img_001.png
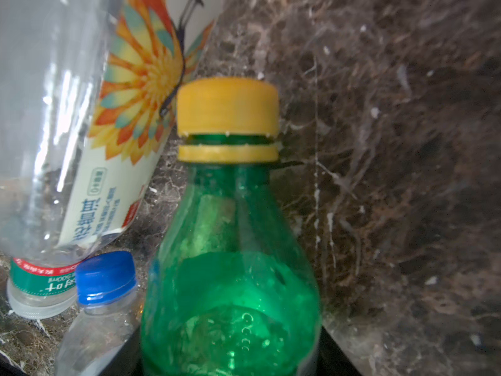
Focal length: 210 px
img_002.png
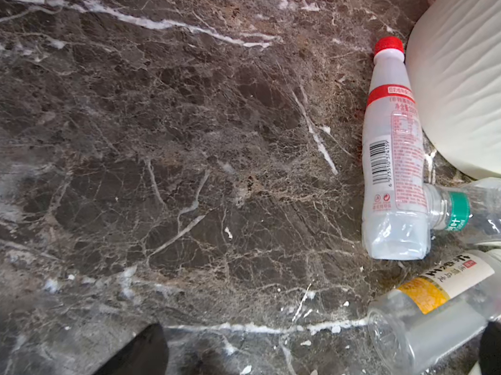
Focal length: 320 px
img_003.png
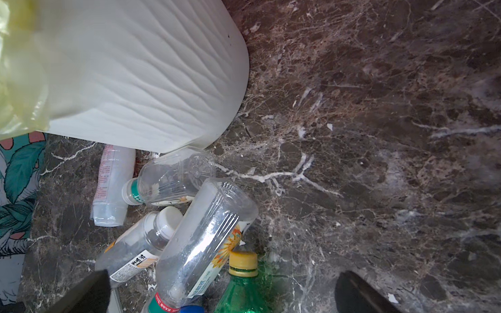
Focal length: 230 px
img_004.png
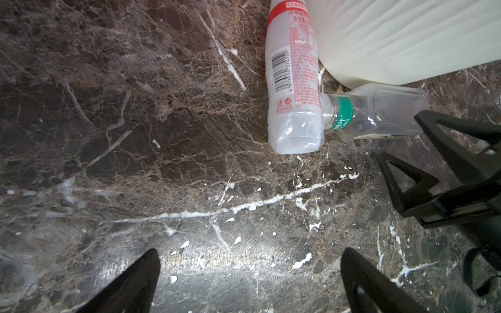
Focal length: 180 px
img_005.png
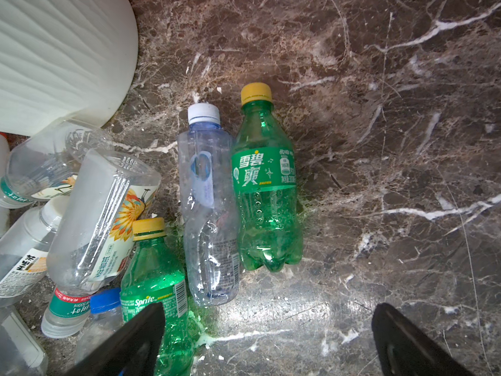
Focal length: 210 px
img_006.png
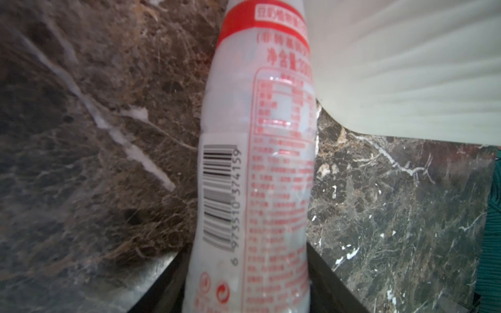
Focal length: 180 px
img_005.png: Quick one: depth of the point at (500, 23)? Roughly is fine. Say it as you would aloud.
Nineteen centimetres.

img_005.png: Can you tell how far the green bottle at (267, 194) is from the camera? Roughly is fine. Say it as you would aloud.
Eighteen centimetres.

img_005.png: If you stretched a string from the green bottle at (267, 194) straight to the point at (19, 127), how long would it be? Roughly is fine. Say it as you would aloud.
Twenty-seven centimetres.

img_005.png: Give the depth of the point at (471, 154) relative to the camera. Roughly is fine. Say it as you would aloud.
Nineteen centimetres.

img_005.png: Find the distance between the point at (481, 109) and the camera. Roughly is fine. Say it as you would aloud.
Nineteen centimetres.

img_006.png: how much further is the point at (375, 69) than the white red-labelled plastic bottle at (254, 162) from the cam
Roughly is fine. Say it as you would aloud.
Three centimetres.

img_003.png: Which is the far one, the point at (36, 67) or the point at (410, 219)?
The point at (410, 219).

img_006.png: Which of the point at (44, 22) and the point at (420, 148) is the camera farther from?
The point at (420, 148).

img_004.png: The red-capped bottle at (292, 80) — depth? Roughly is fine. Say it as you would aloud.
Seventeen centimetres.

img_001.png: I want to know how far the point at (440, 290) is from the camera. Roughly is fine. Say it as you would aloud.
Ten centimetres.

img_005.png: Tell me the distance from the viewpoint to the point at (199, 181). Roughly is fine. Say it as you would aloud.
Twenty centimetres.

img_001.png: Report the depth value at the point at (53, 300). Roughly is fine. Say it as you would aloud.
Twelve centimetres.

